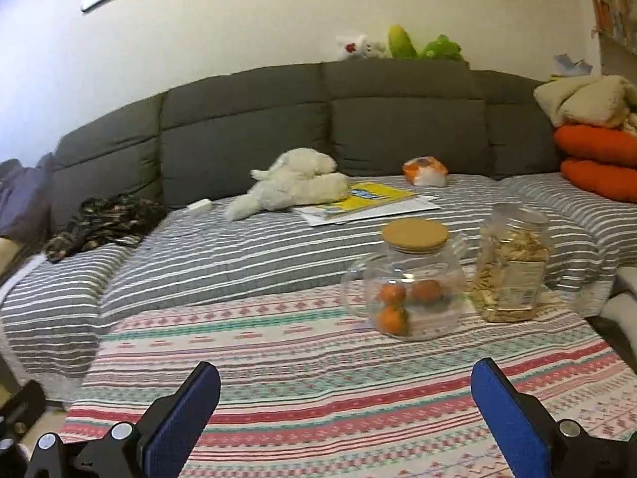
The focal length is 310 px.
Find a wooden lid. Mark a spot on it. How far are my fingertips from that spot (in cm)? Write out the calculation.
Where the fingertips would meet: pixel (348, 364), depth ≈ 12.9 cm
Wooden lid: pixel (409, 234), depth ≈ 36.7 cm
Forward = object depth - fingertip depth = 36.7 - 12.9 = 23.8 cm
Right of the fingertips ≈ 7.5 cm
Down from the fingertips ≈ -8.9 cm
Distance = √(forward² + right² + down²) = √(23.8² + 7.5² + (-8.9)²) = 26.5 cm
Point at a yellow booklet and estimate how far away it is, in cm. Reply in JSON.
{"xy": [367, 195], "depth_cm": 71.5}
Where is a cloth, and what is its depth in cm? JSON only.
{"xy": [117, 218], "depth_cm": 70.7}
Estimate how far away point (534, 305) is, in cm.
38.4
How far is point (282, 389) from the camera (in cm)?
33.3
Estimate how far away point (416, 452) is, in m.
0.249
